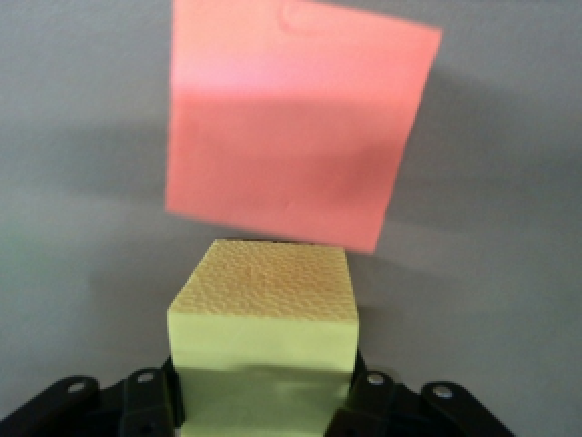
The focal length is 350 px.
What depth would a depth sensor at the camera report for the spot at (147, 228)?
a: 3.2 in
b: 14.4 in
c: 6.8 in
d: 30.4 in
c
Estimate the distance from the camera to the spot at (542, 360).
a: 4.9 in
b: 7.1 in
b
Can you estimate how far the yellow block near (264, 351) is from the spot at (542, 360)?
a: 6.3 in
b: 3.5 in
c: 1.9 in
a
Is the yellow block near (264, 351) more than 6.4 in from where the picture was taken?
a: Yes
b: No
b
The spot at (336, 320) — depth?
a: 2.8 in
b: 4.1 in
b
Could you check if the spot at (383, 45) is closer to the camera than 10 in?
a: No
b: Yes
b
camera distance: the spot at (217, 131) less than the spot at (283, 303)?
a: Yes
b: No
b
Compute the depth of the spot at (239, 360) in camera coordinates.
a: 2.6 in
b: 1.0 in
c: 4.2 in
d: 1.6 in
c
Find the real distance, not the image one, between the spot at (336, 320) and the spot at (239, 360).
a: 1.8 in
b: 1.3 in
b
